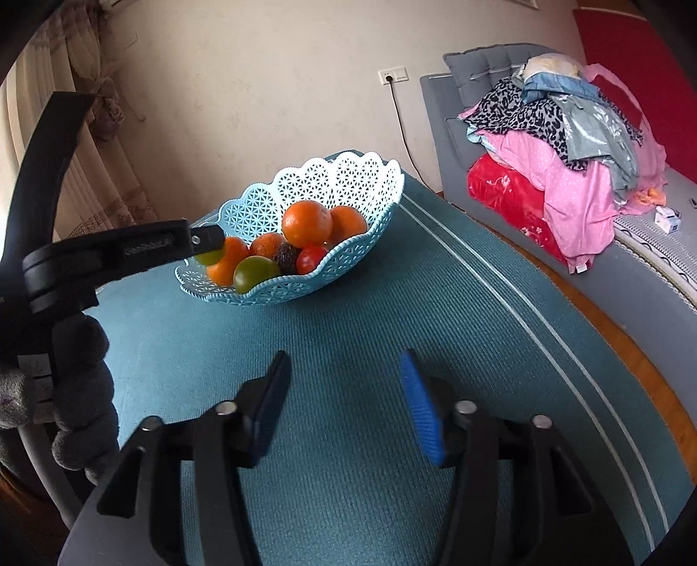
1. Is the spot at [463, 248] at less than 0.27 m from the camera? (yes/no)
yes
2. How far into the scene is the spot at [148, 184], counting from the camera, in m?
roughly 1.122 m
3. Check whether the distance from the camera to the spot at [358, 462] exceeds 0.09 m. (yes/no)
yes
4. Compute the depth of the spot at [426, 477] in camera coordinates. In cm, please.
roughly 9.5 cm
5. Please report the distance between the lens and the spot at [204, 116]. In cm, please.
roughly 104.1 cm
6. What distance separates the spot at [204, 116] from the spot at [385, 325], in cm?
roughly 147.6 cm
